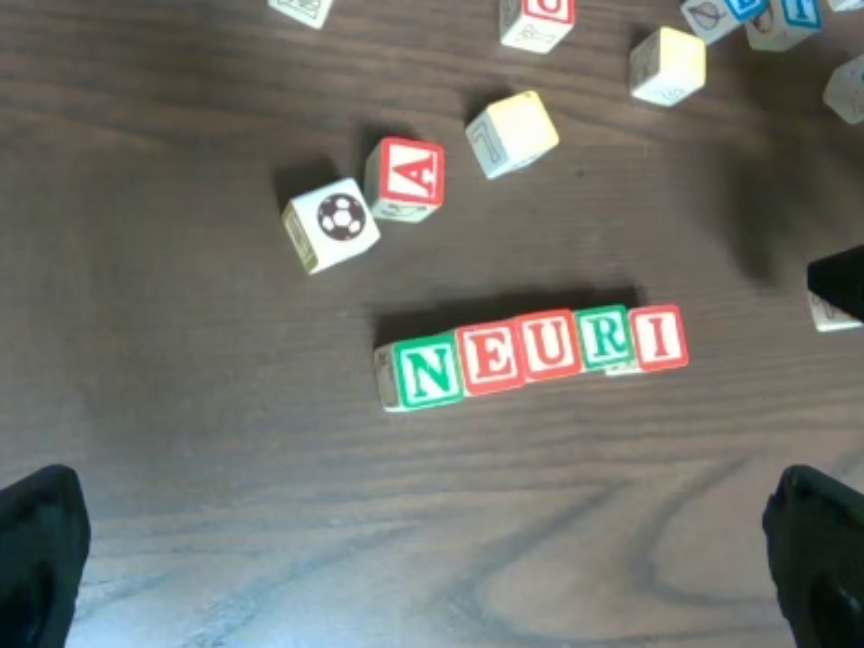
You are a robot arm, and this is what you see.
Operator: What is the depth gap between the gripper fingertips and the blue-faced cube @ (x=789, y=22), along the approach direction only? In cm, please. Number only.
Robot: 37.4
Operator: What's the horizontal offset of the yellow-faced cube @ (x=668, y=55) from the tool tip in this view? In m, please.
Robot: 0.135 to the right
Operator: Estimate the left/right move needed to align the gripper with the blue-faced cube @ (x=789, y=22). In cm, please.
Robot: 22.3 to the right
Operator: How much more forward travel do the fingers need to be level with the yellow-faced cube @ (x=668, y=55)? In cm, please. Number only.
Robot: 32.5
